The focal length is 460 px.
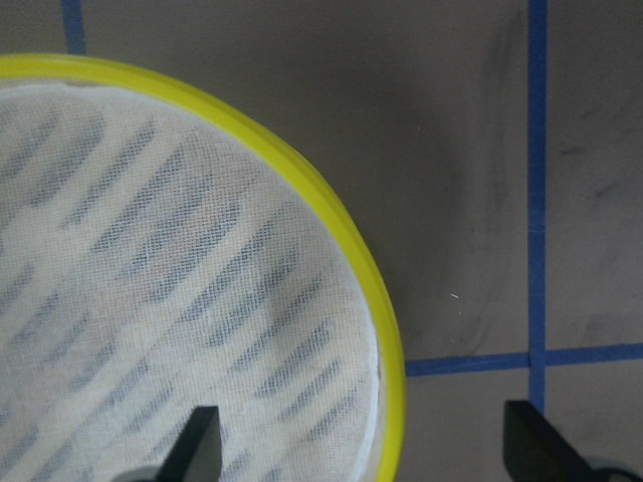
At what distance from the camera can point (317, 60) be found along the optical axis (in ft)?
0.798

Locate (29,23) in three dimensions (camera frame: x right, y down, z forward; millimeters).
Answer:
(-154, -111, 238)

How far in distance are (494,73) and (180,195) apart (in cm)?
17.7

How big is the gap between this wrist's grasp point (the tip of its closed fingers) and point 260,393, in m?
0.043

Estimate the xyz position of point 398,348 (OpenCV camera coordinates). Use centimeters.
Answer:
(2.3, 3.6, 14.9)

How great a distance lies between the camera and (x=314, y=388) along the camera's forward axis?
18.0 centimetres

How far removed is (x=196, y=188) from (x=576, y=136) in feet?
0.673

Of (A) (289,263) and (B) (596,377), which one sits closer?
(A) (289,263)

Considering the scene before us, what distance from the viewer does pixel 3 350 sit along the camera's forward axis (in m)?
0.178

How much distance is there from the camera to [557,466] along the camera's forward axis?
11.1 centimetres

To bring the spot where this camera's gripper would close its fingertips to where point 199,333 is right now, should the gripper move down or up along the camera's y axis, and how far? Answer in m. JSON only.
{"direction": "up", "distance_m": 0.023}

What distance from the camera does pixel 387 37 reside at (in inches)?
9.52

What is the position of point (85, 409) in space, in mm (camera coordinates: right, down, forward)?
(-95, 68, 182)

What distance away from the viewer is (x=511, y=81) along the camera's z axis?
0.247m

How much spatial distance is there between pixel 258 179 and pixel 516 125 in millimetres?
160

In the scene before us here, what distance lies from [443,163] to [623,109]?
0.101m

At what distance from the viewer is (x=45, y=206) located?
16.8cm

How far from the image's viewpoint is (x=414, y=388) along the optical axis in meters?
0.275

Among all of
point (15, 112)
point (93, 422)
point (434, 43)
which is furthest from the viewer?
point (434, 43)

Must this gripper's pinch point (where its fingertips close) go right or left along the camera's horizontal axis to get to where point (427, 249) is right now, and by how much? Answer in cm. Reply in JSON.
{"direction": "right", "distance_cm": 4.5}

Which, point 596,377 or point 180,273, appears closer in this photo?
point 180,273

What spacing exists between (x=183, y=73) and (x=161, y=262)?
119 mm

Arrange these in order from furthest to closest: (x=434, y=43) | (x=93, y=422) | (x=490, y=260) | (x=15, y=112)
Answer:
(x=490, y=260), (x=434, y=43), (x=93, y=422), (x=15, y=112)

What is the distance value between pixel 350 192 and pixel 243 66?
0.087m

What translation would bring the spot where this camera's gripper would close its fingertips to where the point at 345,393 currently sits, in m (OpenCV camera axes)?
(-0.004, 0.000, 0.020)

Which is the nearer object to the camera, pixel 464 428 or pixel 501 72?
pixel 501 72

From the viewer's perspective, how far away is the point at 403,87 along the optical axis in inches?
9.70
